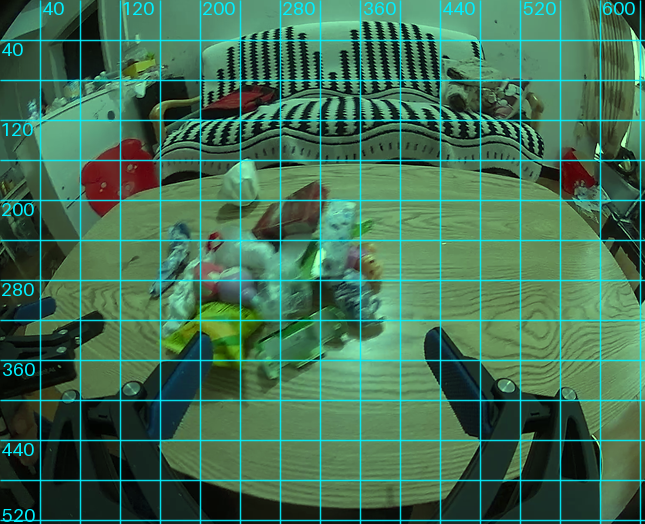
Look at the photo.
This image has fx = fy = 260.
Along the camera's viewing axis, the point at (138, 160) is 81 centimetres out.
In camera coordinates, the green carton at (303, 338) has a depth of 21 centimetres.
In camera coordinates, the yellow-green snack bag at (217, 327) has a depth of 19 centimetres.
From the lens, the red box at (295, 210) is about 27 centimetres away.
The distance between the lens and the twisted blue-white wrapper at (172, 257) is 30 centimetres.
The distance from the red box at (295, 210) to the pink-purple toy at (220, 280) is 11 centimetres.
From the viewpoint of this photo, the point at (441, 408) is 17 centimetres away.
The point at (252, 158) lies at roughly 86 centimetres from the camera.
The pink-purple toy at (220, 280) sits 23 centimetres from the camera.
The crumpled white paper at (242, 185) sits 38 centimetres from the camera.
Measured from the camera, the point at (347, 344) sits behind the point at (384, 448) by 7 centimetres.
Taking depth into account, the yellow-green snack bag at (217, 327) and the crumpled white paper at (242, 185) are 26 centimetres apart.
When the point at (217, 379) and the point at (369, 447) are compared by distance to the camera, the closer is the point at (369, 447).
